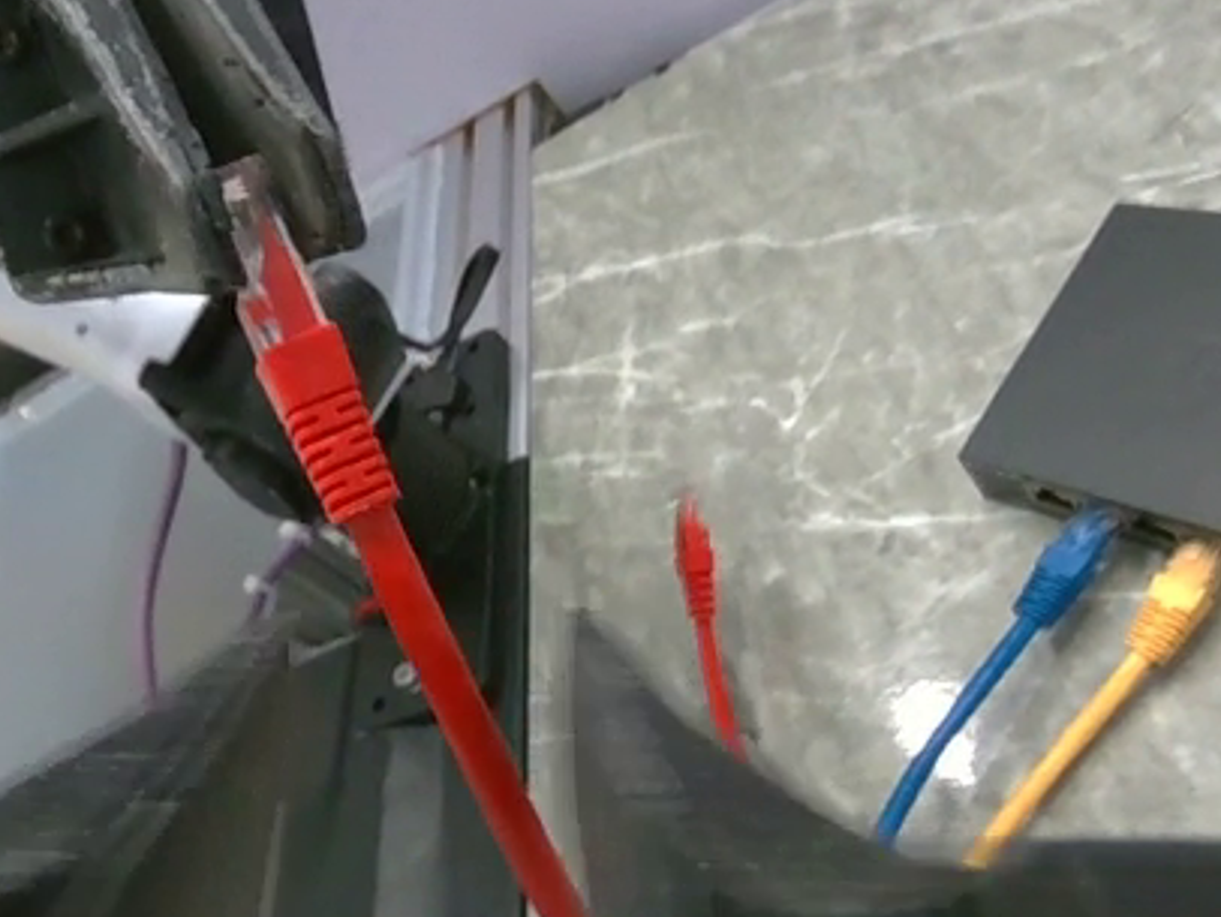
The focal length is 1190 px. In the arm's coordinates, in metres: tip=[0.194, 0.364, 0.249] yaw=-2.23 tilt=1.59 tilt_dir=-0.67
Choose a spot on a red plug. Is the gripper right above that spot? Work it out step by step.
Red plug: pixel (696, 560)
Going straight down, the gripper lands at: (425, 638)
Gap right in the image ≈ -0.047 m (measured in the arm's xy plane; from this camera angle, the point appears right of the landing spot)
Gap up in the image ≈ 0.155 m
Image right, in the arm's axes = (cos(yaw), sin(yaw)) = (cos(-2.23), sin(-2.23)) = (-0.612, -0.790)
Image up, in the arm's axes = (-sin(yaw), cos(yaw)) = (0.790, -0.612)
Move = gap right × image right + gap up × image up = -0.047 × (-0.612, -0.790) + 0.155 × (0.790, -0.612) = (0.151, -0.058) m
Target = tip + move = (0.194, 0.364) + (0.151, -0.058) = (0.345, 0.306) m
Distance to move = √(0.151² + (-0.058)²) = 0.162 m
Lined up (within 0.02 m)? 0.162 ≥ 0.02, so no
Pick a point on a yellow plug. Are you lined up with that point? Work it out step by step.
Yellow plug: pixel (1183, 590)
Going straight down, the gripper lands at: (425, 638)
Gap right in the image ≈ 0.079 m
Gap up in the image ≈ 0.100 m
Image right, in the arm's axes = (cos(yaw), sin(yaw)) = (cos(-2.23), sin(-2.23)) = (-0.612, -0.790)
Image up, in the arm's axes = (-sin(yaw), cos(yaw)) = (0.790, -0.612)
Move = gap right × image right + gap up × image up = 0.079 × (-0.612, -0.790) + 0.100 × (0.790, -0.612) = (0.031, -0.124) m
Target = tip + move = (0.194, 0.364) + (0.031, -0.124) = (0.225, 0.240) m
Distance to move = √(0.031² + (-0.124)²) = 0.128 m
Lined up (within 0.02 m)? 0.128 ≥ 0.02, so no
